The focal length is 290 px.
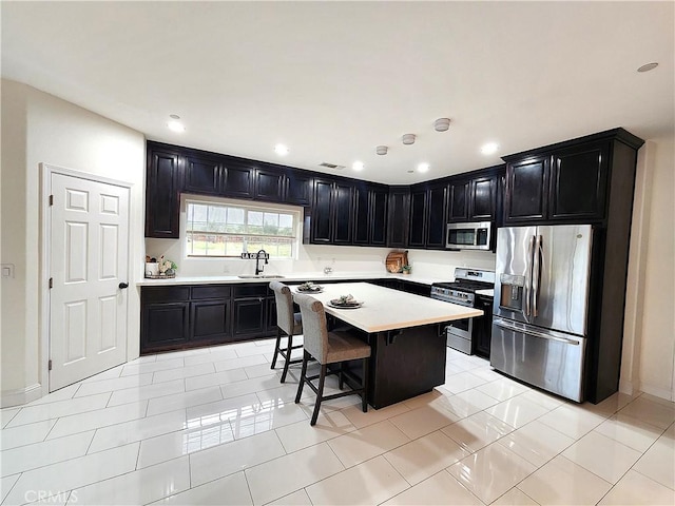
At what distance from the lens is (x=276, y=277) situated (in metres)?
4.43

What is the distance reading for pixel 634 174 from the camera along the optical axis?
9.80ft

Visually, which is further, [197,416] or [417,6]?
[197,416]

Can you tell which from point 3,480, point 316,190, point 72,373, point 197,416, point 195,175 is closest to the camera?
point 3,480

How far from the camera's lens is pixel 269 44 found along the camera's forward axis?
5.71ft

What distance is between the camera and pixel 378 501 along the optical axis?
1.64m

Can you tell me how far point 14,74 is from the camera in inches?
88.0

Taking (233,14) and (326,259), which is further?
(326,259)

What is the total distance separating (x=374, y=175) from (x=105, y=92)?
3.55 metres

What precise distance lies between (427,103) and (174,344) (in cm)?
388

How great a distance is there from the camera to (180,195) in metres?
4.01

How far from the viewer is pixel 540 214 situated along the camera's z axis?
3.16 meters

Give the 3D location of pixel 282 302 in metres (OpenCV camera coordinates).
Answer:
(-0.58, 0.51, 3.04)

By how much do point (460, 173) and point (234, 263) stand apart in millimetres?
3767

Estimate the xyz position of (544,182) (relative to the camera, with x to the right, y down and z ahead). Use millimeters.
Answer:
(2235, -756, 3135)

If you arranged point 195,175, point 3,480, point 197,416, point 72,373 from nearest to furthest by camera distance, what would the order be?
point 3,480
point 197,416
point 72,373
point 195,175

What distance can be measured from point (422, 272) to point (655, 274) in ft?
10.2

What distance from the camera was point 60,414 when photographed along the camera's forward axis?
90.7 inches

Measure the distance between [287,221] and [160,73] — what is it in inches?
121

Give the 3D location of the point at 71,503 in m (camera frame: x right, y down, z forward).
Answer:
(-1.42, 1.33, 1.55)

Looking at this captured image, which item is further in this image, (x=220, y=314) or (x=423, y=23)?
(x=220, y=314)

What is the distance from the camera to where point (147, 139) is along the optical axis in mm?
3561

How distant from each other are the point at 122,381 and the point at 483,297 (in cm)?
416
